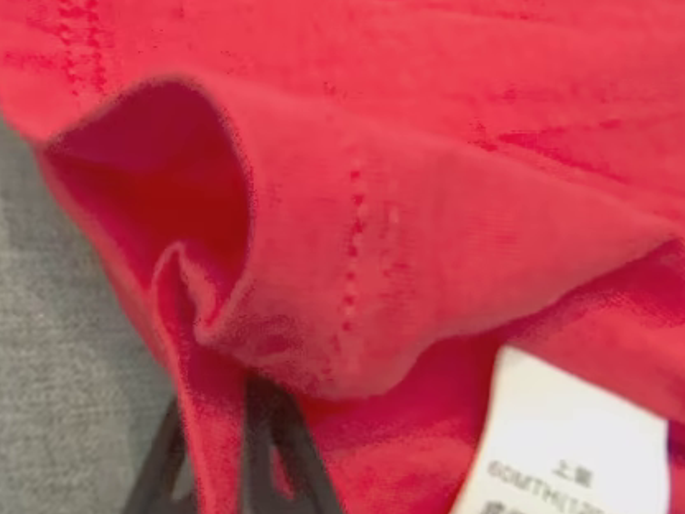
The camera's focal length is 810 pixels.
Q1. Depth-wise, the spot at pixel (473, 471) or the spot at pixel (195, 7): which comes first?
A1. The spot at pixel (473, 471).

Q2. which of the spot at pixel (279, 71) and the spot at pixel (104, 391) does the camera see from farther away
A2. The spot at pixel (279, 71).

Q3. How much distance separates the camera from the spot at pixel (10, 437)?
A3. 9.7 centimeters.

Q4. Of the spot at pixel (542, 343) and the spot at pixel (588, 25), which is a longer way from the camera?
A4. The spot at pixel (588, 25).

